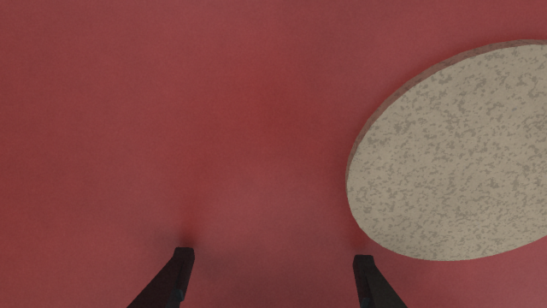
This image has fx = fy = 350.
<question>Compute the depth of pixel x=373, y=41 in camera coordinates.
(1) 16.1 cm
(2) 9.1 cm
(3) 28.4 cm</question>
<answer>(2)</answer>
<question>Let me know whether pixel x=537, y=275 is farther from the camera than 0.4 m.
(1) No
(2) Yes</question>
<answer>(1)</answer>
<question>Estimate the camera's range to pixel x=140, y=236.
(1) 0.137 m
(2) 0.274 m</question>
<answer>(1)</answer>
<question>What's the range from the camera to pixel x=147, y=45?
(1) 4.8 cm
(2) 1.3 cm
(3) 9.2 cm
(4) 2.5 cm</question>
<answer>(3)</answer>
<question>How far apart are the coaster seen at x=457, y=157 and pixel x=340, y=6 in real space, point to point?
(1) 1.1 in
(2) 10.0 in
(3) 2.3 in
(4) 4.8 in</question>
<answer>(3)</answer>
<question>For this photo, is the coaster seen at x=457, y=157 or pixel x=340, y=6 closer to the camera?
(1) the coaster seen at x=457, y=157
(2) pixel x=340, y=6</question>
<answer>(2)</answer>
